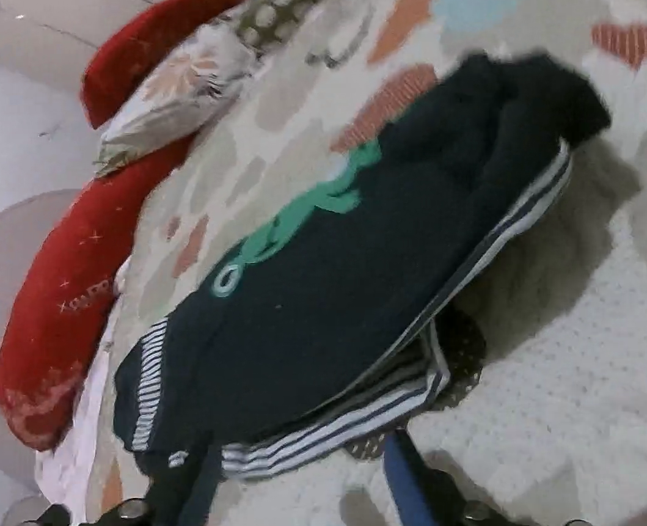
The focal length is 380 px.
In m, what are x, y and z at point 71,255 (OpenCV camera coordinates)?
(-0.557, -0.043, 0.708)

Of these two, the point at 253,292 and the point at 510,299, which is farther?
the point at 253,292

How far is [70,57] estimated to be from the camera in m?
1.704

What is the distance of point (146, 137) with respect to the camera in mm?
700

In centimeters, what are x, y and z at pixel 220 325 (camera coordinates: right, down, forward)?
(-6.9, 4.1, 24.1)

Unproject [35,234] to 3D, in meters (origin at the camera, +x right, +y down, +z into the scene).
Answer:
(-1.401, -0.217, 1.458)

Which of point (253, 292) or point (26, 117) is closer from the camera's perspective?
point (253, 292)

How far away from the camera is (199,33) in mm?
737

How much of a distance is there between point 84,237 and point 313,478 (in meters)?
0.784

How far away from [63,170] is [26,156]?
0.845 feet

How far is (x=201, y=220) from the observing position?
0.449 m

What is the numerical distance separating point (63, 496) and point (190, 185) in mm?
640

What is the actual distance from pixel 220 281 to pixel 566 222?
0.741 ft

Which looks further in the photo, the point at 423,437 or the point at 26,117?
the point at 26,117

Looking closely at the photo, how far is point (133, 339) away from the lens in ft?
1.587

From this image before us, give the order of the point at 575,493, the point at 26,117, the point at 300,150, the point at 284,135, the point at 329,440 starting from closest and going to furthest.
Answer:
1. the point at 575,493
2. the point at 329,440
3. the point at 300,150
4. the point at 284,135
5. the point at 26,117

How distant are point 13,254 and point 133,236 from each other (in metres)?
1.185

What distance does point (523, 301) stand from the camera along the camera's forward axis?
0.123 meters

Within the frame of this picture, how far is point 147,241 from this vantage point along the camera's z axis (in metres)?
0.640

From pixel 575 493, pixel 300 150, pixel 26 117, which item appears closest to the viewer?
pixel 575 493

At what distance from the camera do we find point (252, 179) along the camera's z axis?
0.375 metres

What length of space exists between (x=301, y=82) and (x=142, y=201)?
0.514 meters

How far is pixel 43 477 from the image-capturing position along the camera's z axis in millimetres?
750
